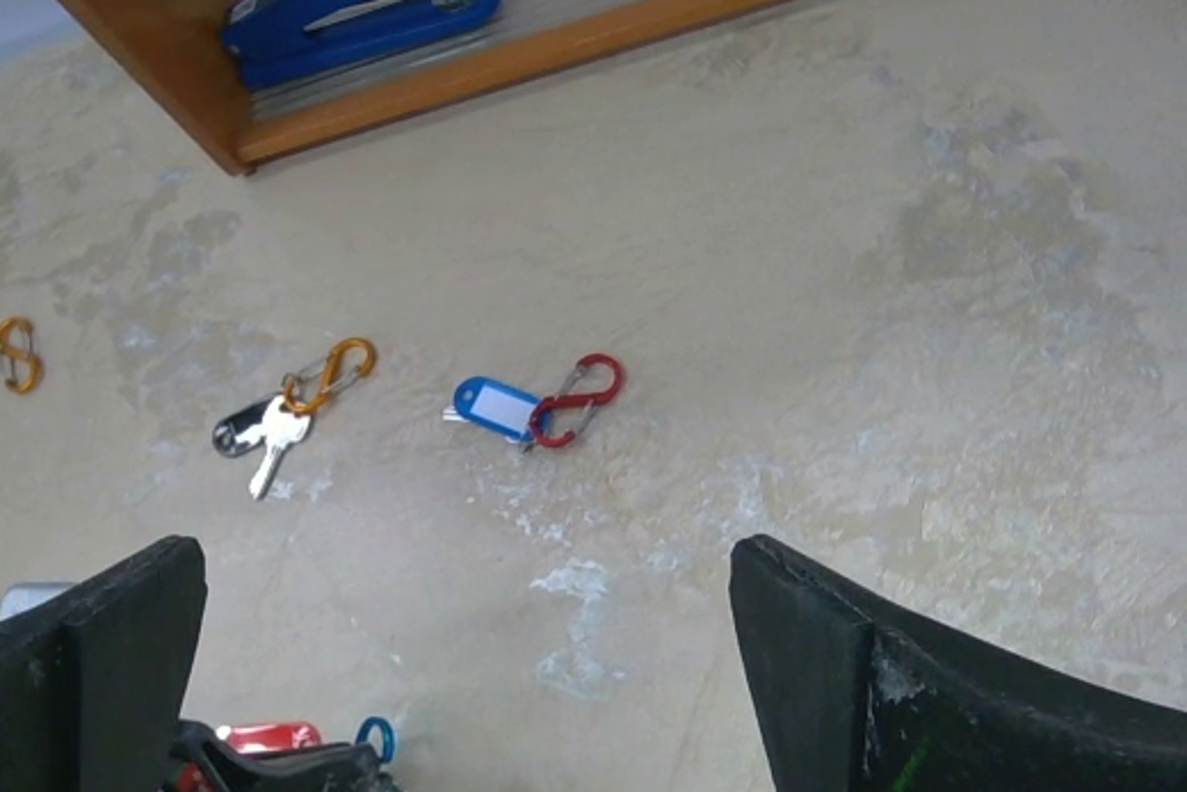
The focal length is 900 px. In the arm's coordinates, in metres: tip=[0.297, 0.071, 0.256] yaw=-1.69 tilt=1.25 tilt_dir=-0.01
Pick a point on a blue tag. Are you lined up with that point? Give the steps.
Blue tag: at (485, 402)
Spot straight below the gripper: (657, 686)
Error right in the image: about -0.069 m
Error up in the image: about 0.131 m
Image right, in the arm's axes = (cos(yaw), sin(yaw)) = (cos(-1.69), sin(-1.69)) = (-0.119, -0.993)
Image up, in the arm's axes = (-sin(yaw), cos(yaw)) = (0.993, -0.119)
Move = error right * image right + error up * image up = -0.069 * (-0.119, -0.993) + 0.131 * (0.993, -0.119) = (0.138, 0.053) m
New position = tip + move = (0.297, 0.071) + (0.138, 0.053) = (0.435, 0.124) m
Distance to move = sqrt(0.138^2 + 0.053^2) = 0.148 m
Lined up (within 0.02 m)? 0.148 >= 0.02, so no
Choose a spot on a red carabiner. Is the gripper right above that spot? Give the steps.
Red carabiner: at (585, 364)
Spot straight below the gripper: (657, 686)
Error right in the image: about -0.021 m
Error up in the image: about 0.144 m
Image right, in the arm's axes = (cos(yaw), sin(yaw)) = (cos(-1.69), sin(-1.69)) = (-0.119, -0.993)
Image up, in the arm's axes = (-sin(yaw), cos(yaw)) = (0.993, -0.119)
Move = error right * image right + error up * image up = -0.021 * (-0.119, -0.993) + 0.144 * (0.993, -0.119) = (0.145, 0.004) m
New position = tip + move = (0.297, 0.071) + (0.145, 0.004) = (0.442, 0.075) m
Distance to move = sqrt(0.145^2 + 0.004^2) = 0.145 m
Lined up (within 0.02 m)? 0.145 >= 0.02, so no
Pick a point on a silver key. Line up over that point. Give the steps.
Silver key: at (286, 427)
Spot straight below the gripper: (657, 686)
Error right in the image: about -0.173 m
Error up in the image: about 0.131 m
Image right, in the arm's axes = (cos(yaw), sin(yaw)) = (cos(-1.69), sin(-1.69)) = (-0.119, -0.993)
Image up, in the arm's axes = (-sin(yaw), cos(yaw)) = (0.993, -0.119)
Move = error right * image right + error up * image up = -0.173 * (-0.119, -0.993) + 0.131 * (0.993, -0.119) = (0.151, 0.156) m
New position = tip + move = (0.297, 0.071) + (0.151, 0.156) = (0.448, 0.227) m
Distance to move = sqrt(0.151^2 + 0.156^2) = 0.217 m
Lined up already (within 0.02 m)? 0.217 >= 0.02, so no
